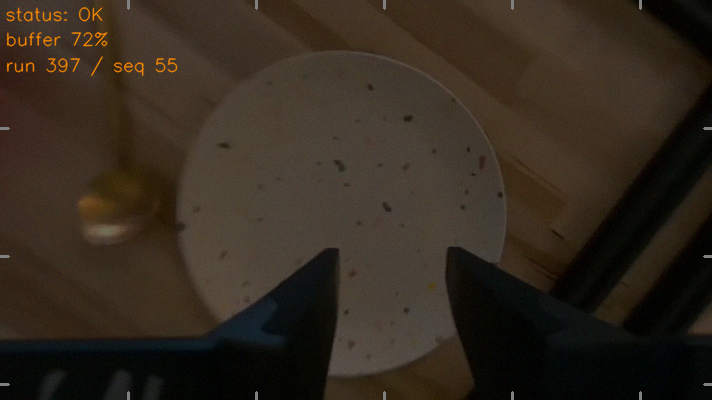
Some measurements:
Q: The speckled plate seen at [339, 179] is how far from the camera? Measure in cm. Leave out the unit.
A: 22.6
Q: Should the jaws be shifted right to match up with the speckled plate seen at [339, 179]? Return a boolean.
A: false
